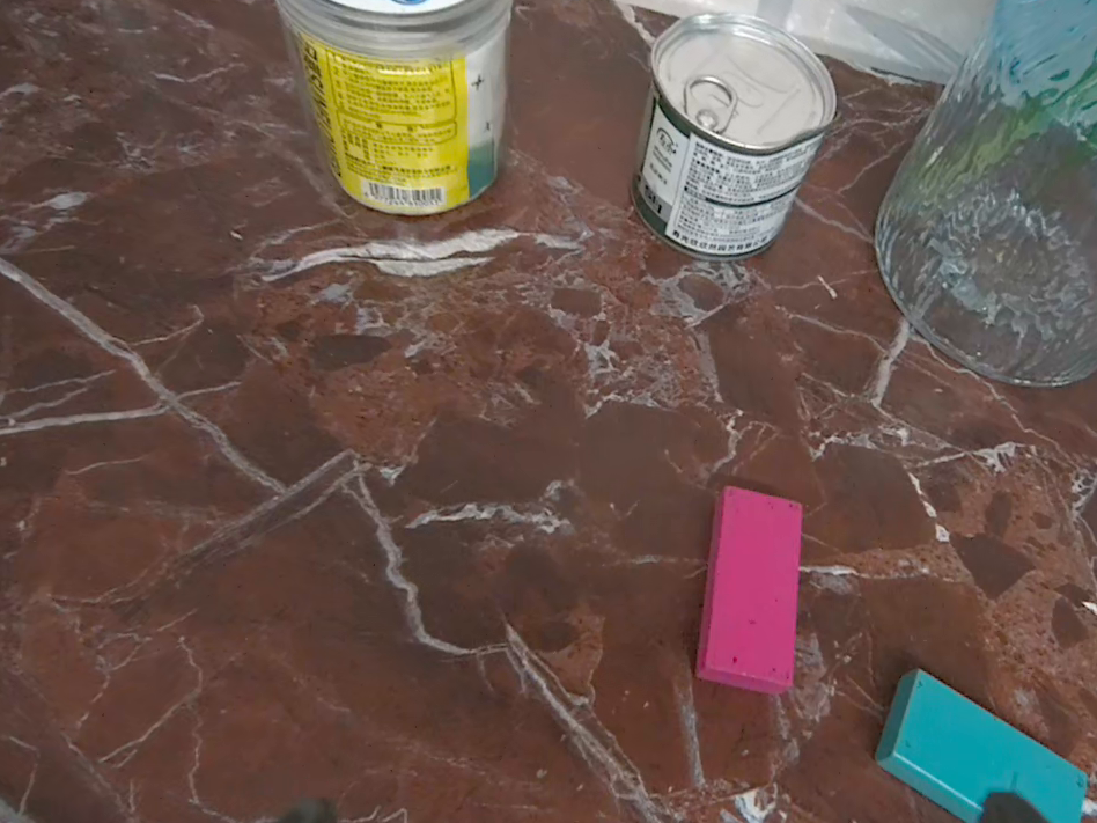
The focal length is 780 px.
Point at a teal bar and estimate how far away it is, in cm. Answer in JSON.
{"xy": [976, 762], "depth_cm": 24.3}
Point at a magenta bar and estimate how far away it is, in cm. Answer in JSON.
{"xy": [750, 588], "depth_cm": 25.7}
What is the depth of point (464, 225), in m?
0.328
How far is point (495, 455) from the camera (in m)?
0.279
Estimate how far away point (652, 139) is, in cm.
31.7
